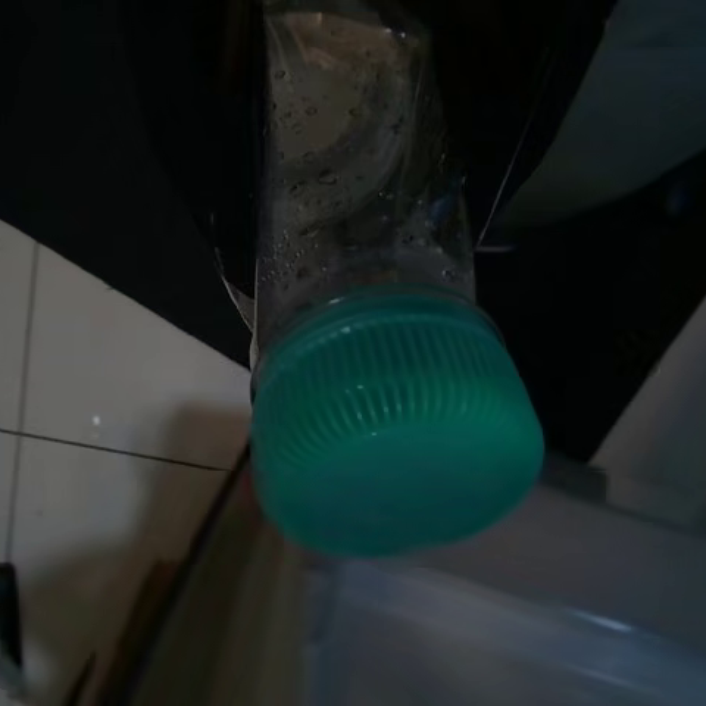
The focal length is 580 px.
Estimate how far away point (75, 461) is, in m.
0.697
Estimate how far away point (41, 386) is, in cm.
68.5
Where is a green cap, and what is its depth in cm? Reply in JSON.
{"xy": [396, 434], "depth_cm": 5.7}
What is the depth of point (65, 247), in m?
0.659
